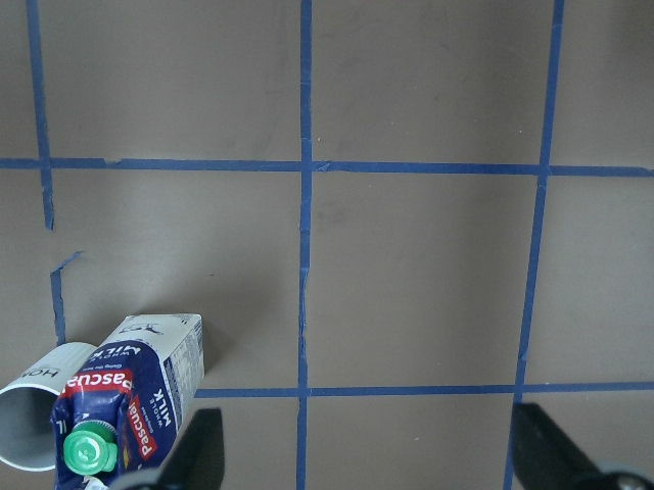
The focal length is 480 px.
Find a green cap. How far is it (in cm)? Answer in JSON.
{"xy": [89, 448], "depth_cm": 29.2}
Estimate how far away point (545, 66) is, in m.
0.45
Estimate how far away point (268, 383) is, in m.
0.50
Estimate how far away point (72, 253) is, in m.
0.46
